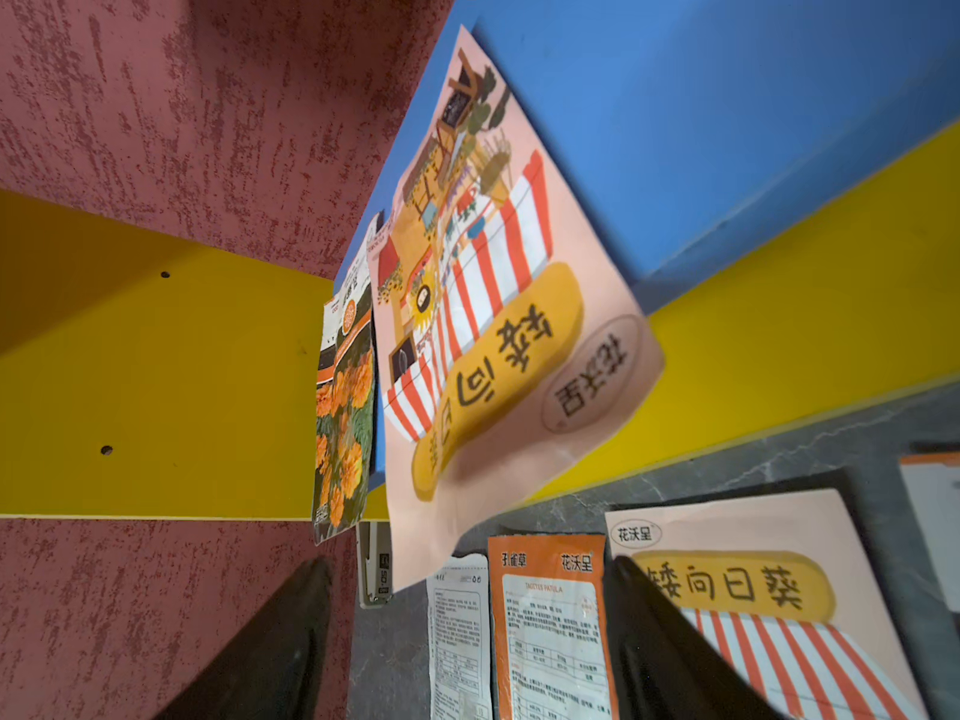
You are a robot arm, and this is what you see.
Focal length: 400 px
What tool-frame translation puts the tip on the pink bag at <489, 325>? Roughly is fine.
Right: 1 centimeter; up: 5 centimeters; forward: 4 centimeters
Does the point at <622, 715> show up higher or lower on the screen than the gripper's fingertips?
Lower
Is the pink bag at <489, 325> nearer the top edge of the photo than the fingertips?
Yes
